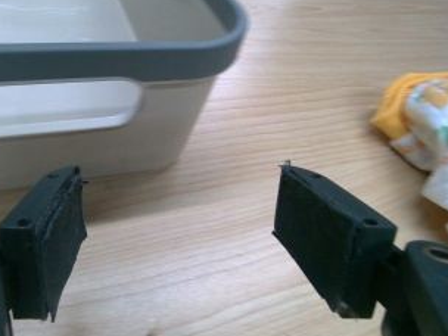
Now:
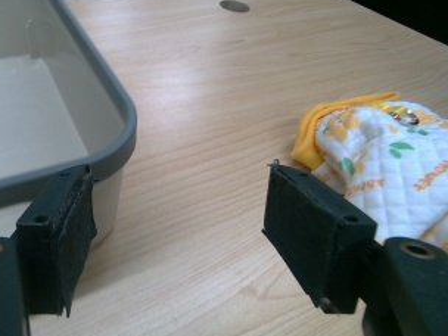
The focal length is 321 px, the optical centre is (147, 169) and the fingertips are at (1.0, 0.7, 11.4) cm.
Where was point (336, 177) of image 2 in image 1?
[423, 150]
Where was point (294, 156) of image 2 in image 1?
[374, 123]
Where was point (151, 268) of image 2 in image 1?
[215, 202]
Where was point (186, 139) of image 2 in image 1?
[256, 90]
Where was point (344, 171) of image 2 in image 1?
[438, 140]
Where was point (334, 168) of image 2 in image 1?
[421, 140]
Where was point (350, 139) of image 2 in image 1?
out of view
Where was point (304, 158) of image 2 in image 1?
[386, 126]
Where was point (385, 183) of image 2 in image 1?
out of view
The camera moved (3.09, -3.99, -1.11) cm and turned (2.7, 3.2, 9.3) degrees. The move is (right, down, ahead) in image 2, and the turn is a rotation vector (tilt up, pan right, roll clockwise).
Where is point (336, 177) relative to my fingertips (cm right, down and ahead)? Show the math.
Match in image 1: (423, 150)
Lens distortion: small
With the camera's turn undone = (423, 150) rotated by (-2.7, -3.2, -9.3) degrees = (387, 125)
Shift in y = 125 - 177 = -52 px
Pixels from centre = 125 - 169 = -44 px
Depth = (focal length · move down - pixels from centre · move ahead) / shift = (321 · (-3.99) - (-44) · (-1.11)) / (-52) = (-1280.79 - 48.84) / (-52) = -1329.63 / (-52) = 25.6 cm
Right of the camera = (x - centre x) · depth / focal length = (336 - 147) · 25.6 / 321 = 15.1 cm
Down from the camera = (y - centre y) · depth / focal length = (177 - 169) · 25.6 / 321 = 0.6 cm
Offset = (right, down, depth) - fingertips = (15.1, 0.6, 25.6) - (1.0, 0.7, 11.4) = (14.1, -0.1, 14.2) cm
Would closing now pinch that exact spot? no
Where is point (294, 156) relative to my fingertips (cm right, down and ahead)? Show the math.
Match in image 1: (374, 123)
Lens distortion: small
With the camera's turn undone = (374, 123) rotated by (-2.7, -3.2, -9.3) degrees = (338, 107)
Shift in y = 107 - 156 = -49 px
Pixels from centre = 107 - 169 = -62 px
Depth = (focal length · move down - pixels from centre · move ahead) / shift = (321 · (-3.99) - (-62) · (-1.11)) / (-49) = (-1280.79 - 68.82) / (-49) = -1349.61 / (-49) = 27.5 cm
Right of the camera = (x - centre x) · depth / focal length = (294 - 147) · 27.5 / 321 = 12.6 cm
Down from the camera = (y - centre y) · depth / focal length = (156 - 169) · 27.5 / 321 = -1.1 cm
Offset = (right, down, depth) - fingertips = (12.6, -1.1, 27.5) - (1.0, 0.7, 11.4) = (11.6, -1.8, 16.1) cm
Would closing now pinch that exact spot? no
